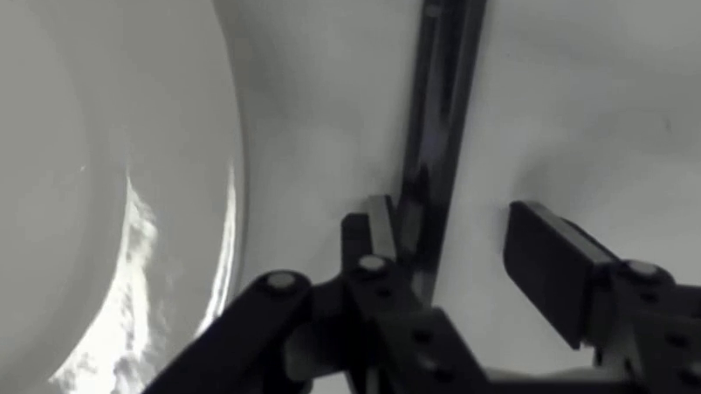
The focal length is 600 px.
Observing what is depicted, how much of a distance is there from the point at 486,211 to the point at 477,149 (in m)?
0.018

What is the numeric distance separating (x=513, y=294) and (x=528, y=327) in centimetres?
1.1

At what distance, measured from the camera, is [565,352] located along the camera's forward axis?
0.575 feet

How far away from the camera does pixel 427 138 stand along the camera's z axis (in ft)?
0.506

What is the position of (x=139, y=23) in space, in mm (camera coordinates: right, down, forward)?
(-54, -44, 148)

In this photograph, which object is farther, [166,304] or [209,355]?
[166,304]

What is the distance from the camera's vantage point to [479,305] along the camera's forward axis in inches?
6.77

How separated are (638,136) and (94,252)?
0.150m

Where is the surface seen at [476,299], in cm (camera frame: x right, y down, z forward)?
(3.5, 2.9, 17.2)

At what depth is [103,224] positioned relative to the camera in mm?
164

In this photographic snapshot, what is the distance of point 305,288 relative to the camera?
0.389 ft

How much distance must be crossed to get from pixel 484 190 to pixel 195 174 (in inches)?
3.07

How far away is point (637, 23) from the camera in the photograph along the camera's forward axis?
0.490ft

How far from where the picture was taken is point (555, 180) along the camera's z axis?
16.2 cm

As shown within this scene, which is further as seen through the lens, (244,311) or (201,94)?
(201,94)

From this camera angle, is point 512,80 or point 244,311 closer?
point 244,311

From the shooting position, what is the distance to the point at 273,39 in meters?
0.148
